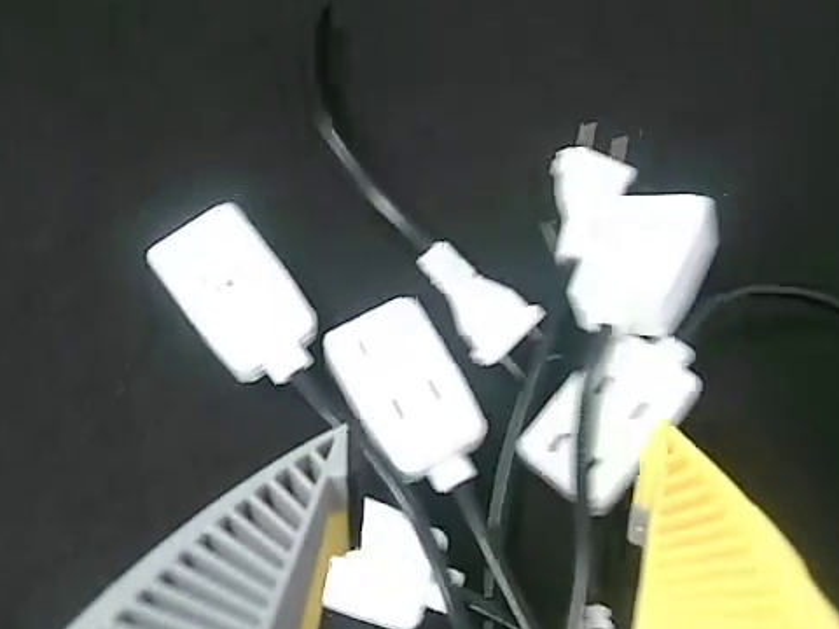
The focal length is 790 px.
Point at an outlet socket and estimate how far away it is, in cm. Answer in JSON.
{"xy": [402, 390], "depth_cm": 22.2}
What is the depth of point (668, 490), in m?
0.112
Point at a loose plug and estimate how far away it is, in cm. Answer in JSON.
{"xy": [478, 306], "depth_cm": 23.8}
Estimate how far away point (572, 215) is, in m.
0.255
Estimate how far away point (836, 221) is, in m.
0.269
